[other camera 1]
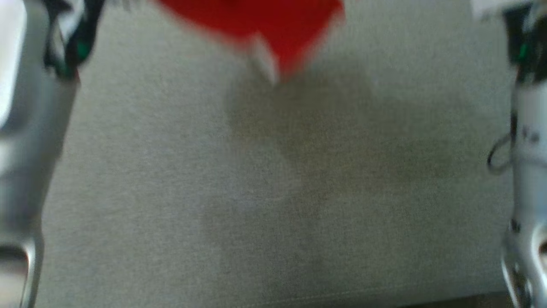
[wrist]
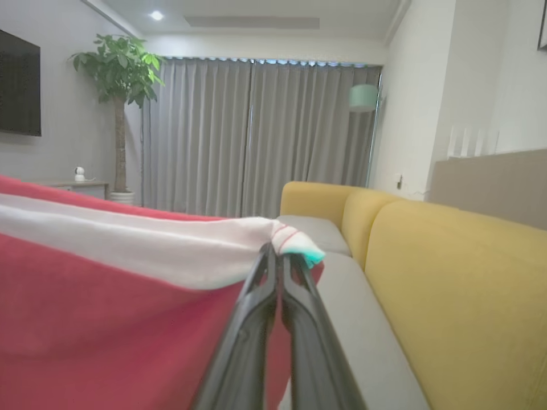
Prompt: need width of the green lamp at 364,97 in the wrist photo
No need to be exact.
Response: 0.3m

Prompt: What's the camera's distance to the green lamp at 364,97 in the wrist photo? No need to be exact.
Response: 2.8m

